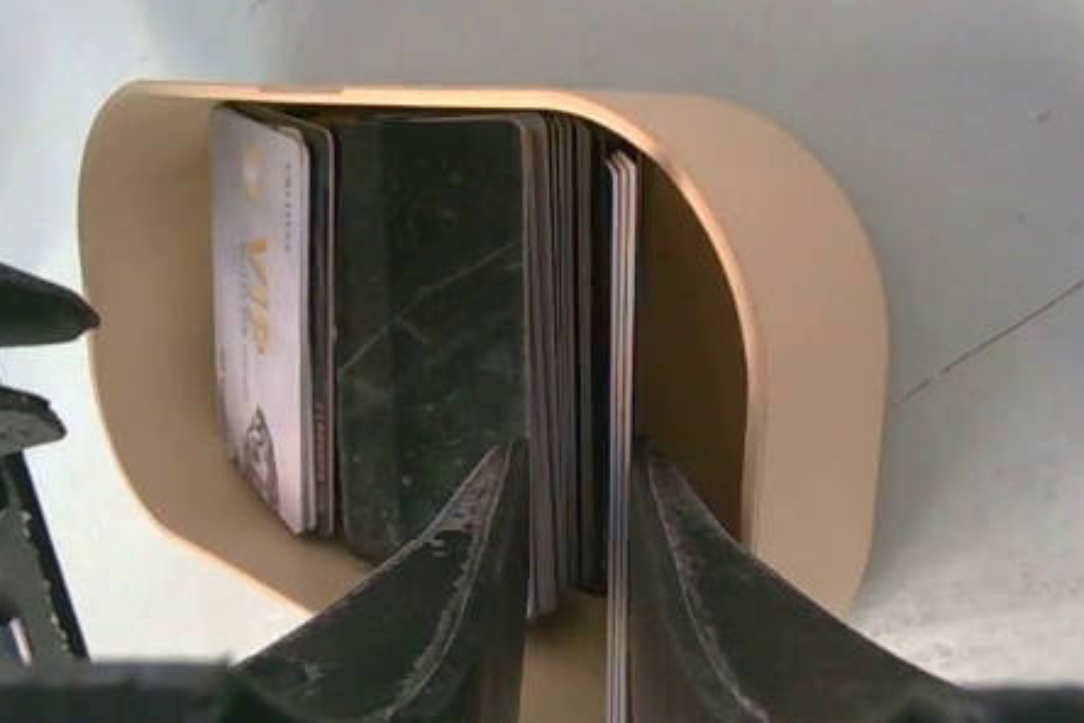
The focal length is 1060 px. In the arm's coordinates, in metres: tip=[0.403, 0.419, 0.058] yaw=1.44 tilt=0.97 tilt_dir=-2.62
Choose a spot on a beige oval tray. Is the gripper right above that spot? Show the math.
Beige oval tray: pixel (762, 313)
Where the gripper would land: (693, 425)
Offset right in the image ≈ 0.030 m
Offset up in the image ≈ 0.024 m
Image right, in the arm's axes = (cos(yaw), sin(yaw)) = (cos(1.44), sin(1.44)) = (0.130, 0.991)
Image up, in the arm's axes = (-sin(yaw), cos(yaw)) = (-0.991, 0.130)
Move = offset right · image right + offset up · image up = 0.030 · (0.130, 0.991) + 0.024 · (-0.991, 0.130) = (-0.020, 0.033) m
Target = tip + move = (0.403, 0.419) + (-0.020, 0.033) = (0.383, 0.452) m
Distance to move = √((-0.020)² + 0.033²) = 0.039 m
Lined up (within 0.02 m)? 0.039 ≥ 0.02, so no
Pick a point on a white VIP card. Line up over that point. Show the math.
White VIP card: pixel (257, 155)
Where the gripper would land: (693, 425)
Offset right in the image ≈ -0.102 m
Offset up in the image ≈ 0.043 m
Image right, in the arm's axes = (cos(yaw), sin(yaw)) = (cos(1.44), sin(1.44)) = (0.130, 0.991)
Image up, in the arm's axes = (-sin(yaw), cos(yaw)) = (-0.991, 0.130)
Move = offset right · image right + offset up · image up = -0.102 · (0.130, 0.991) + 0.043 · (-0.991, 0.130) = (-0.056, -0.095) m
Target = tip + move = (0.403, 0.419) + (-0.056, -0.095) = (0.347, 0.324) m
Distance to move = √((-0.056)² + (-0.095)²) = 0.110 m
Already lined up (within 0.02 m)? 0.110 ≥ 0.02, so no
